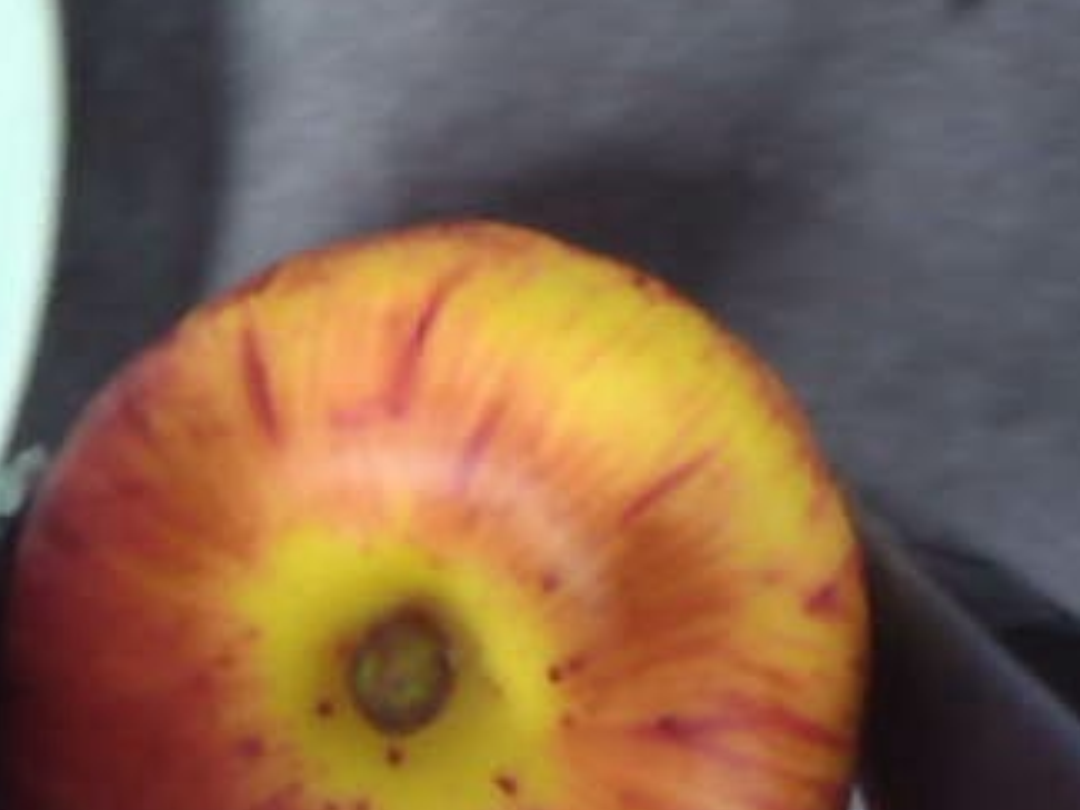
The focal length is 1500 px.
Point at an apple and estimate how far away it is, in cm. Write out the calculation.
Position in the image: (435, 575)
Edge pixels: (5, 623), (865, 623)
Span in pixels = 865 − 5 = 860 px
Real span ≈ 6.3 cm
Depth = focal length × real span ÷ span in pixels = 1500 × 6.3 ÷ 860 = 11.0 cm
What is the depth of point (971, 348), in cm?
16.9
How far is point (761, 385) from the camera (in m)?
0.113
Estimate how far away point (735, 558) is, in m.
0.102
